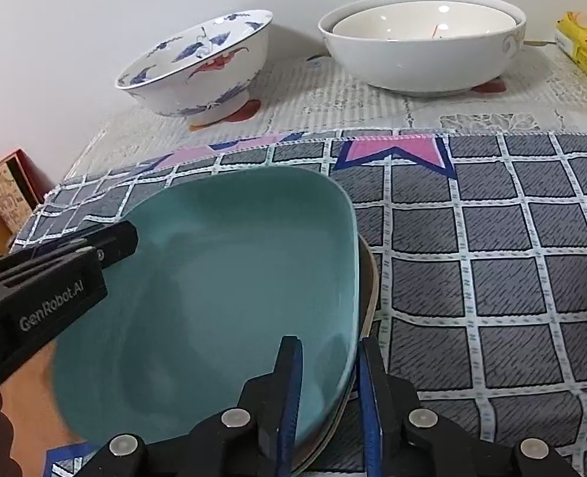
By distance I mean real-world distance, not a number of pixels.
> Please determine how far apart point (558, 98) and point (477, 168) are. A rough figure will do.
A straight line from point (558, 98) to point (477, 168) would be 149 mm long.
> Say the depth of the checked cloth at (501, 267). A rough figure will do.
The camera is separated from the checked cloth at (501, 267) by 165 mm.
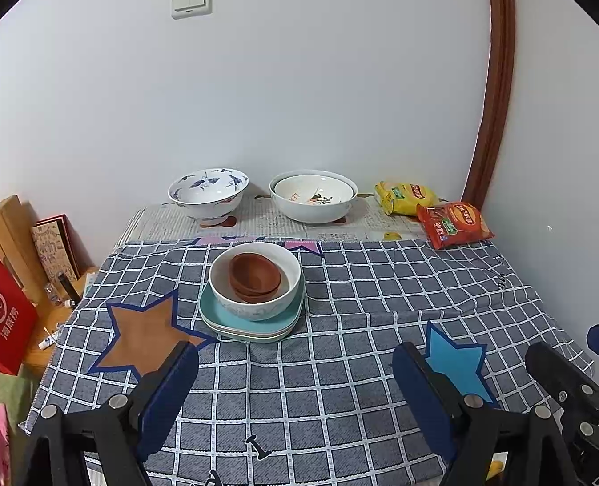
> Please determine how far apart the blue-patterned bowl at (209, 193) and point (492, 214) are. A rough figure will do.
A straight line from the blue-patterned bowl at (209, 193) to point (492, 214) would be 819 mm long.
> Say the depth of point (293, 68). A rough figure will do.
The camera is separated from point (293, 68) by 541 mm.
